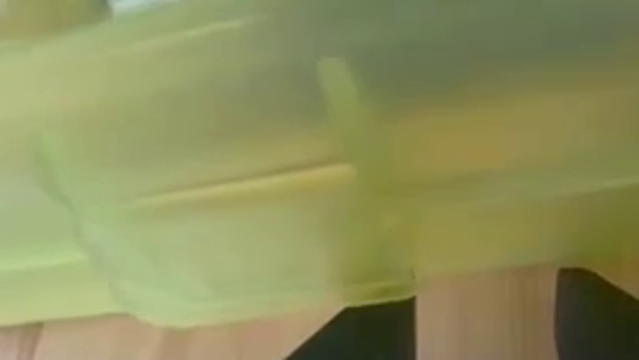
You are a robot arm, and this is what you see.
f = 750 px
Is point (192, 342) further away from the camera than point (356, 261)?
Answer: yes
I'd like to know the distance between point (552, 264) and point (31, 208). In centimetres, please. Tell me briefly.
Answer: approx 7.3 cm
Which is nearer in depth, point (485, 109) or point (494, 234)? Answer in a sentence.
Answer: It's point (485, 109).
